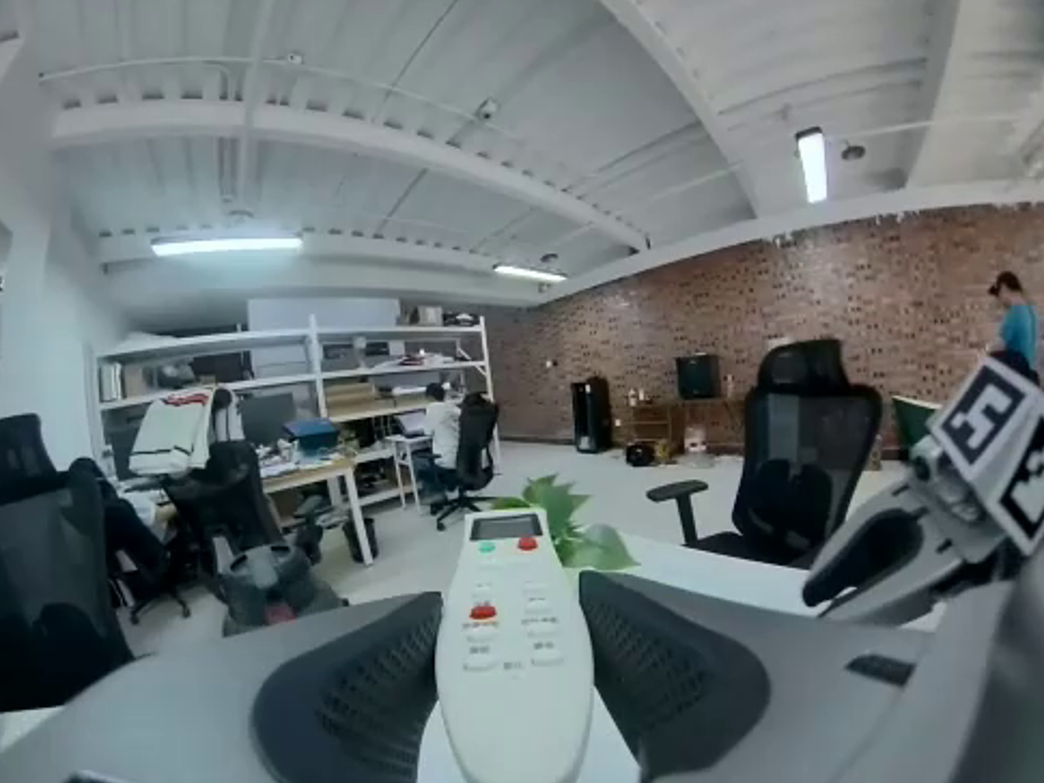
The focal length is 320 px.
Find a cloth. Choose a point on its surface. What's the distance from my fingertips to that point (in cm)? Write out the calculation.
Where the fingertips would meet: pixel (530, 569), depth ≈ 11.0 cm
Cloth: pixel (444, 416), depth ≈ 267.3 cm
Ahead = object depth - fingertip depth = 267.3 - 11.0 = 256.3 cm
Right of the fingertips ≈ -54.0 cm
Down from the fingertips ≈ -8.9 cm
Total distance = √(ahead² + right² + down²) = √(256.3² + (-54.0)² + (-8.9)²) = 262.1 cm
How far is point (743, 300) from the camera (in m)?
3.154
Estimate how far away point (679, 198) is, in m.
2.807
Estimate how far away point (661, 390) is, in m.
4.072
